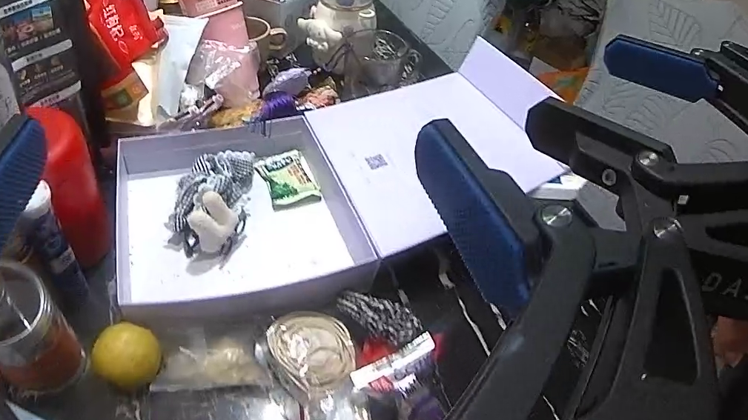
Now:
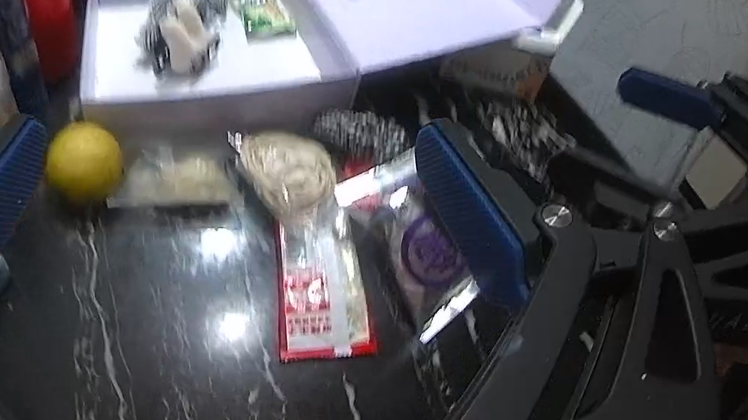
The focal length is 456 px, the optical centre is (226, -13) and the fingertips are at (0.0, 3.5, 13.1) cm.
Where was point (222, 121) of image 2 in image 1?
[249, 308]
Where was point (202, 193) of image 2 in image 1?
[234, 376]
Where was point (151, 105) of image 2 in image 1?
[183, 303]
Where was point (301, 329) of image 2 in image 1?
out of view
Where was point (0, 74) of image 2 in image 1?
[43, 301]
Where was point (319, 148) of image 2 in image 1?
[340, 330]
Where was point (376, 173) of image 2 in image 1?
[389, 360]
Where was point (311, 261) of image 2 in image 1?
out of view
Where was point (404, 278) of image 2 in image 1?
out of view
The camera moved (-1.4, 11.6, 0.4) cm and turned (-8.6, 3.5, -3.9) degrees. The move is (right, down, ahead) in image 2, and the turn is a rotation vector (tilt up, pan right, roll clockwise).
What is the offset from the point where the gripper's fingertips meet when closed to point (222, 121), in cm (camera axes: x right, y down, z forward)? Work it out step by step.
Same point in image 1: (249, 308)
Lens distortion: too large to triangulate
Depth ≈ 34.8 cm
Right of the camera ≈ -0.4 cm
Down from the camera ≈ 10.6 cm
From the fingertips = (right, down, depth) - fingertips = (-0.4, 10.6, 34.8) - (0.0, 3.5, 13.1) = (-0.4, 7.1, 21.7) cm
If I closed now, would that point be between the fingertips? no
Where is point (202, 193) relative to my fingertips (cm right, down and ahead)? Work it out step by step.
Same point in image 1: (234, 376)
Lens distortion: too large to triangulate
Depth ≈ 29.5 cm
Right of the camera ≈ -1.7 cm
Down from the camera ≈ 14.4 cm
From the fingertips = (right, down, depth) - fingertips = (-1.7, 14.4, 29.5) - (0.0, 3.5, 13.1) = (-1.7, 10.9, 16.4) cm
If I closed now, would that point be between the fingertips? no
